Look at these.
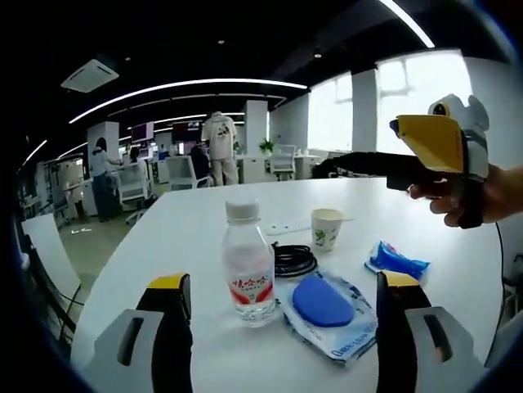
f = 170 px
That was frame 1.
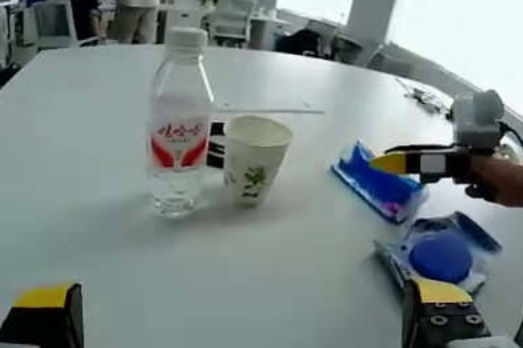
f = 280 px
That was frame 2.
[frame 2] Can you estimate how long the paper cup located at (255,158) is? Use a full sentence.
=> The physical length of the paper cup located at (255,158) comes to roughly 9.7 centimetres.
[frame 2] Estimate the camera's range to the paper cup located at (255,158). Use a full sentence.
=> The depth of the paper cup located at (255,158) is 26.7 centimetres.
